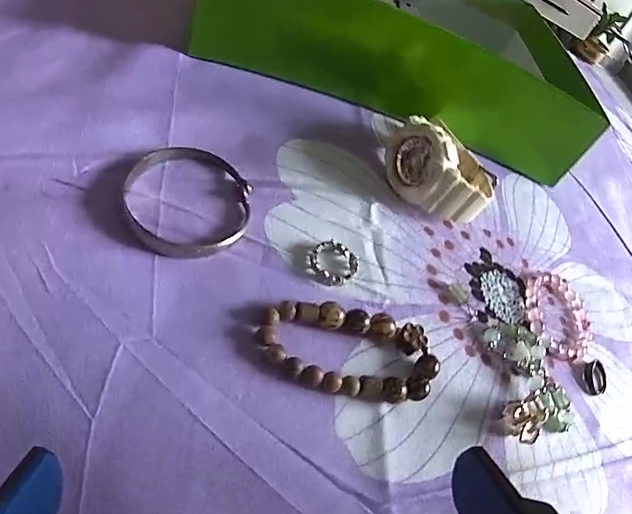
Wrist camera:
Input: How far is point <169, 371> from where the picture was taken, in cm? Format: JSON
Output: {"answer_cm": 16.5}
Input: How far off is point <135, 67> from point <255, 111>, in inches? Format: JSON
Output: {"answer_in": 3.0}
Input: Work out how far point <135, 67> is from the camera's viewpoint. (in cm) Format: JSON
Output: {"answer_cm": 25.2}
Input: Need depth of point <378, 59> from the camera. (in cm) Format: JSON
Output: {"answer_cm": 27.0}
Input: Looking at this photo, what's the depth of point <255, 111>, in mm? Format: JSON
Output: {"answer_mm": 262}
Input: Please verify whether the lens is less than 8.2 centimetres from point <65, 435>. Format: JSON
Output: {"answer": false}
